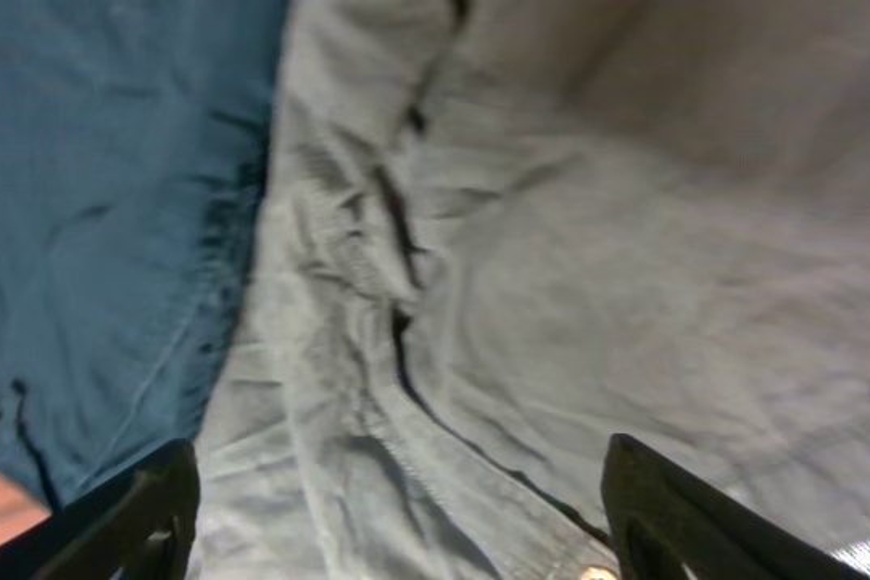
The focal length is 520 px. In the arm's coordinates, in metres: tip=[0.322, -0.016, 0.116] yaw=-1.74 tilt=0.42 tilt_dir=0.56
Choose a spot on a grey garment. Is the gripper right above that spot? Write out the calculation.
Grey garment: at (585, 252)
Spot straight below the gripper: (484, 338)
Error right in the picture: about 0.037 m
Error up in the picture: about 0.036 m
Picture right, in the arm's axes = (cos(yaw), sin(yaw)) = (cos(-1.74), sin(-1.74)) = (-0.168, -0.986)
Picture up, in the arm's axes = (-sin(yaw), cos(yaw)) = (0.986, -0.168)
Move = error right * picture right + error up * picture up = 0.037 * (-0.168, -0.986) + 0.036 * (0.986, -0.168) = (0.029, -0.043) m
New position = tip + move = (0.322, -0.016) + (0.029, -0.043) = (0.351, -0.059) m
Length of the move = sqrt(0.029^2 + (-0.043)^2) = 0.052 m
Lined up (within 0.02 m)? 0.052 >= 0.02, so no
